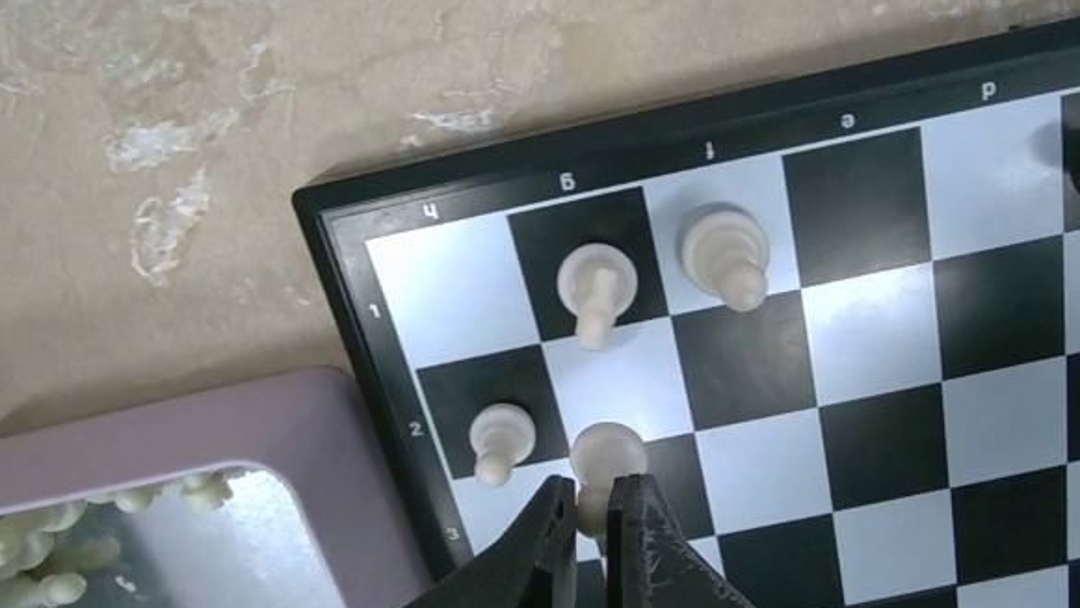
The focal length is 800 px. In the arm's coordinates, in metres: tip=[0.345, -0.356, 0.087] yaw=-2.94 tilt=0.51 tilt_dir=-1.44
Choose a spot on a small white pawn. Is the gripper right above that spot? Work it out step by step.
Small white pawn: at (502, 434)
Going straight down, the gripper lands at: (609, 392)
Gap right in the image ≈ -0.026 m
Gap up in the image ≈ -0.008 m
Image right, in the arm's axes = (cos(yaw), sin(yaw)) = (cos(-2.94), sin(-2.94)) = (-0.980, -0.200)
Image up, in the arm's axes = (-sin(yaw), cos(yaw)) = (0.200, -0.980)
Move = gap right × image right + gap up × image up = -0.026 × (-0.980, -0.200) + (-0.008) × (0.200, -0.980) = (0.024, 0.013) m
Target = tip + move = (0.345, -0.356) + (0.024, 0.013) = (0.369, -0.343) m
Length of the move = √(0.024² + 0.013²) = 0.027 m
Lined up (within 0.02 m)? 0.027 ≥ 0.02, so no
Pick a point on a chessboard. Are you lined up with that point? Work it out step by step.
Chessboard: at (1040, 441)
Going straight down, the gripper lands at: (609, 392)
Gap right in the image ≈ 0.112 m
Gap up in the image ≈ -0.015 m
Image right, in the arm's axes = (cos(yaw), sin(yaw)) = (cos(-2.94), sin(-2.94)) = (-0.980, -0.200)
Image up, in the arm's axes = (-sin(yaw), cos(yaw)) = (0.200, -0.980)
Move = gap right × image right + gap up × image up = 0.112 × (-0.980, -0.200) + (-0.015) × (0.200, -0.980) = (-0.113, -0.008) m
Target = tip + move = (0.345, -0.356) + (-0.113, -0.008) = (0.232, -0.364) m
Length of the move = √((-0.113)² + (-0.008)²) = 0.113 m
Lined up (within 0.02 m)? 0.113 ≥ 0.02, so no
